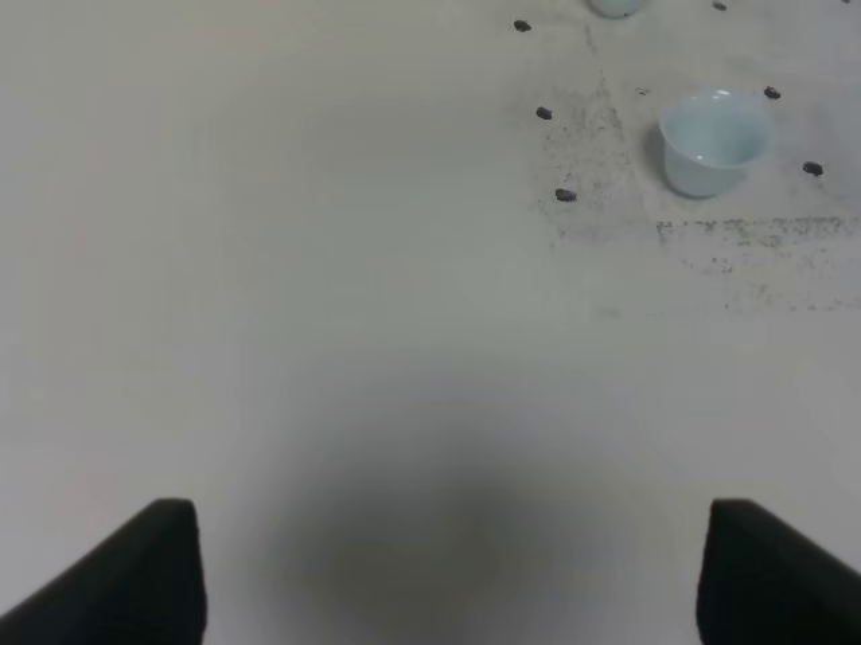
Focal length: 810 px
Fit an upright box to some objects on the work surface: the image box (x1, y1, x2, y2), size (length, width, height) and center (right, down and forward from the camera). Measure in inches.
small white cup: [659, 90, 771, 198], [2.0, 2.0, 1.6], [5.7, -3.6, 17.1] in

